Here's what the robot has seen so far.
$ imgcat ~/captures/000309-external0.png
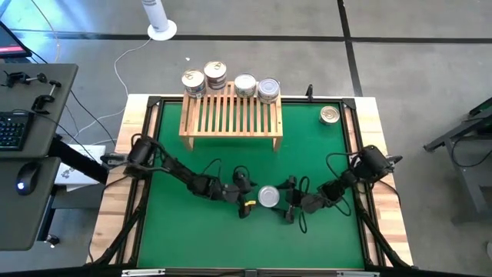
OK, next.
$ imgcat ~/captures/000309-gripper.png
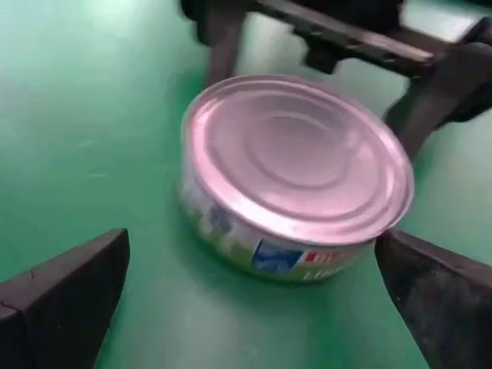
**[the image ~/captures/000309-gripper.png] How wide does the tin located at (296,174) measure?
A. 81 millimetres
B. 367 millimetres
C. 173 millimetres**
A

